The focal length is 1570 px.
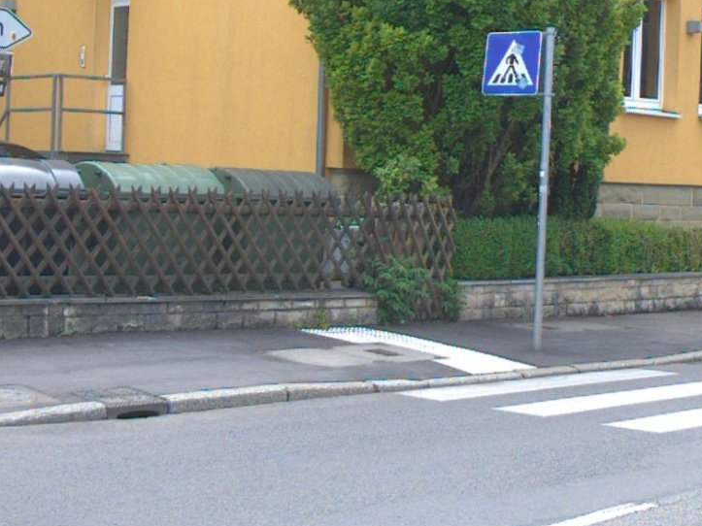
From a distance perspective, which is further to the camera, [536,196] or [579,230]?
[579,230]

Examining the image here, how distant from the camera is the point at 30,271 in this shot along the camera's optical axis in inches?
526

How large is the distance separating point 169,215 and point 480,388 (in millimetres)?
3231

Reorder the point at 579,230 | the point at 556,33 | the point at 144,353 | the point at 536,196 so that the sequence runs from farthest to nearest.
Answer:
the point at 579,230
the point at 536,196
the point at 556,33
the point at 144,353

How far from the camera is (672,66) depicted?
21.8m

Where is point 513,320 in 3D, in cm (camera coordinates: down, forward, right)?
(61, 1746, 181)

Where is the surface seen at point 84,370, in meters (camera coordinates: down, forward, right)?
(0.77, 12.09, -2.03)

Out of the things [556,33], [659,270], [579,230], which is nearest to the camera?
[556,33]

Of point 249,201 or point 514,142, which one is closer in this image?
point 249,201

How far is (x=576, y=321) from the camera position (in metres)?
17.9

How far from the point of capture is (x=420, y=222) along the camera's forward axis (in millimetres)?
16423

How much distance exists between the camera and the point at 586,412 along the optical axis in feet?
38.7

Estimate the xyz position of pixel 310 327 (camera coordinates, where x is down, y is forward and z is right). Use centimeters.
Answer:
(59, 1515, -39)

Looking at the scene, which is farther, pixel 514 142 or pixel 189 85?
pixel 189 85

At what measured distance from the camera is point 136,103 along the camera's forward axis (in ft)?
72.2

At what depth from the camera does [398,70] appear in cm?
1662

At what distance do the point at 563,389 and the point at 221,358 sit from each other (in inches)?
111

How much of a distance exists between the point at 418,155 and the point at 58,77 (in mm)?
8855

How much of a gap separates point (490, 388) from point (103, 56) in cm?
1176

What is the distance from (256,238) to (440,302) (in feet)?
8.81

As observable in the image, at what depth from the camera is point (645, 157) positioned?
69.7 ft

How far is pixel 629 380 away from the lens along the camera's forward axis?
45.3 feet

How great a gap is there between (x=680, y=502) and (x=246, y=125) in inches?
485
